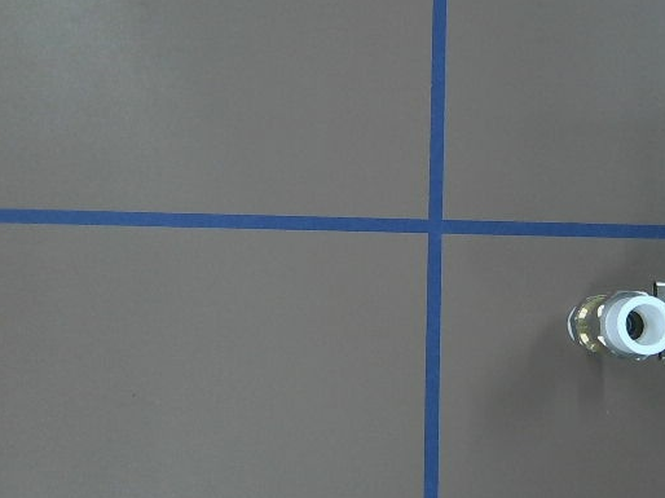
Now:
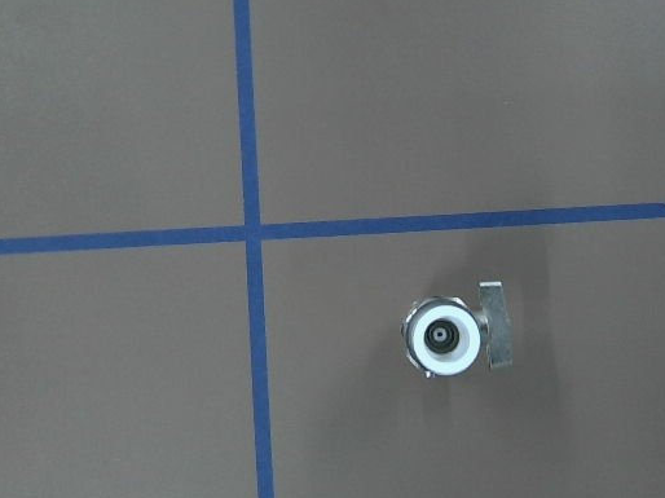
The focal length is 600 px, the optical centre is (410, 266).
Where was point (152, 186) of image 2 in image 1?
[349, 178]
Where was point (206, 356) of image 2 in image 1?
[385, 334]
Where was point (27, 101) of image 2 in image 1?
[245, 94]
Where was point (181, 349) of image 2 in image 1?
[364, 326]
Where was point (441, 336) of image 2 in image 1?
[635, 324]
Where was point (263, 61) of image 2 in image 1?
[455, 76]
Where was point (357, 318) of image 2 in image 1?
[523, 311]
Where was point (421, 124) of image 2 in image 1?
[591, 142]
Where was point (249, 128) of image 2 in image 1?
[438, 134]
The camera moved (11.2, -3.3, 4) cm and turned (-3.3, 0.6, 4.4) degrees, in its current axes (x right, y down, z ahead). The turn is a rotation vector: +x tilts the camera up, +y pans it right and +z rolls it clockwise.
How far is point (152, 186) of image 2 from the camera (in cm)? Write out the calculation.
Match in image 1: (349, 178)
Lens distortion: small
Without the rotation = (349, 178) rotated by (3.3, -0.6, -4.4) degrees = (334, 148)
Disparity in x = 334 − 152 = 182 px
Pixels from centre = 334 − 410 = -76 px
Depth = (focal length × move right − pixels from centre × move ahead) / disparity = (600 × 11.2 − (-76) × 4) / 182 = (6720 − (-304)) / 182 = 7024 / 182 = 38.6 cm
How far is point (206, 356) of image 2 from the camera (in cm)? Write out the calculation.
Match in image 1: (385, 334)
Lens distortion: small
Without the rotation = (385, 334) rotated by (3.3, -0.6, -4.4) degrees = (383, 301)
Disparity in x = 383 − 206 = 177 px
Pixels from centre = 383 − 410 = -27 px
Depth = (focal length × move right − pixels from centre × move ahead) / disparity = (600 × 11.2 − (-27) × 4) / 177 = (6720 − (-108)) / 177 = 6828 / 177 = 38.6 cm
